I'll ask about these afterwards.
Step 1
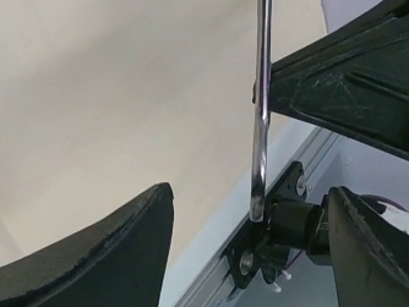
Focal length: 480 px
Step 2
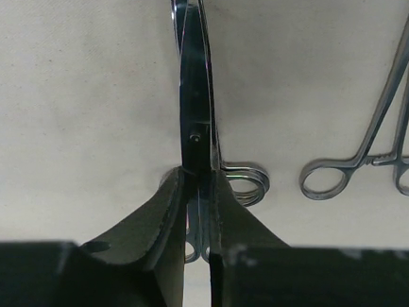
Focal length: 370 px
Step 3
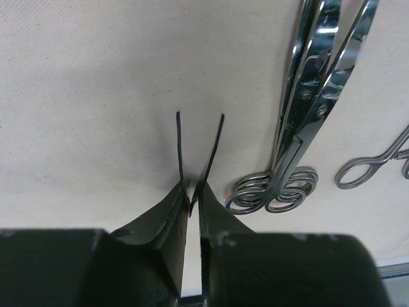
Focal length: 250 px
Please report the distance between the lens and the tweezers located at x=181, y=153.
Estimated at 128 mm.
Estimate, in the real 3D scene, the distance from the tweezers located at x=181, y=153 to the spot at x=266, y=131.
I get 44 mm.
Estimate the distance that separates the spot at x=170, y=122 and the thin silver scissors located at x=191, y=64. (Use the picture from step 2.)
About 47 mm, straight-line.
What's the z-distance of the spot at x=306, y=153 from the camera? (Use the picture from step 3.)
Somewhere near 140 mm.
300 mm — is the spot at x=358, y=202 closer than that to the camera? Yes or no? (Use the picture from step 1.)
yes
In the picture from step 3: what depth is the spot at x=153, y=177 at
Roughly 139 mm.
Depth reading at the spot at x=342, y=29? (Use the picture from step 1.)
The depth is 197 mm.
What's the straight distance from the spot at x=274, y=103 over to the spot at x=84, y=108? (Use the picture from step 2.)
Best guess: 77 mm.
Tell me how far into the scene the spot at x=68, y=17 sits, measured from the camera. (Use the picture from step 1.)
351 mm.
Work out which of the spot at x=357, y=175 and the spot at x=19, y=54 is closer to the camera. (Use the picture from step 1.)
The spot at x=19, y=54 is the nearer one.
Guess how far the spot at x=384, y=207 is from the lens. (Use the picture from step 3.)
Looks like 197 mm.
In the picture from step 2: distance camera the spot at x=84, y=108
153 mm or so.
